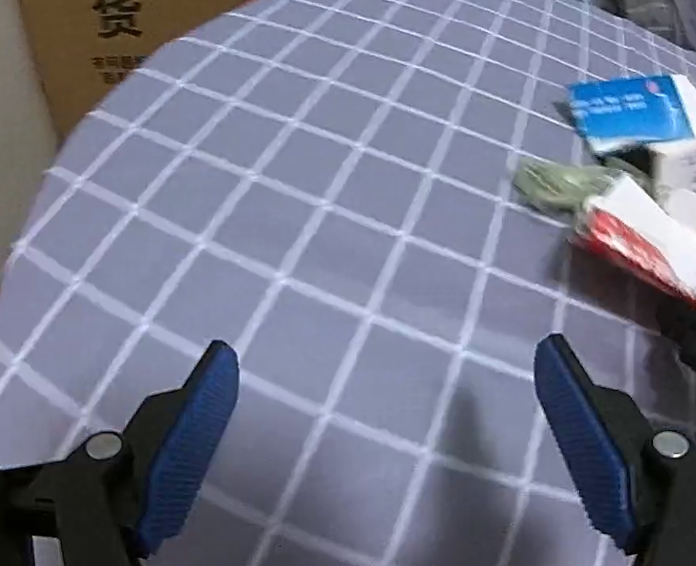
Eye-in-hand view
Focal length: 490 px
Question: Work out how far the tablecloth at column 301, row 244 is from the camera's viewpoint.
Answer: 18.0 cm

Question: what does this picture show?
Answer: a two-fingered gripper with blue pads is over a greyish-purple checked cloth, with a few packets and other items off to the right.

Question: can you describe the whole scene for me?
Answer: a surface covered in a greyish-purple cloth with white grid lines fills most of the view, and two black gripper fingers with blue pads reach in from the bottom. on the right there's a small group of things, including a blue and white packet, a pale green bundle and a red and white item. a brown cardboard box with dark printed characters sits beyond the cloth at the top left.

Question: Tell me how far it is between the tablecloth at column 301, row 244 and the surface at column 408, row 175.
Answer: 5.9 cm

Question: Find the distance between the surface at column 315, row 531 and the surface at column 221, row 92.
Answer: 19.6 cm

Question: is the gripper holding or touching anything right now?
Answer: no, its jaws are open with nothing between them.

